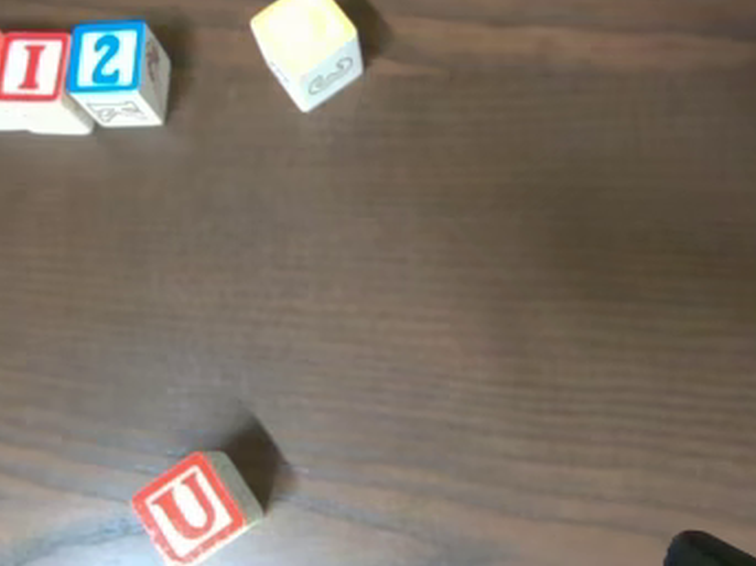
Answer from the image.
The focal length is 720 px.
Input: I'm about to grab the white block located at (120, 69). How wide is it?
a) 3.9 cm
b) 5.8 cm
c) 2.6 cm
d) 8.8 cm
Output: a
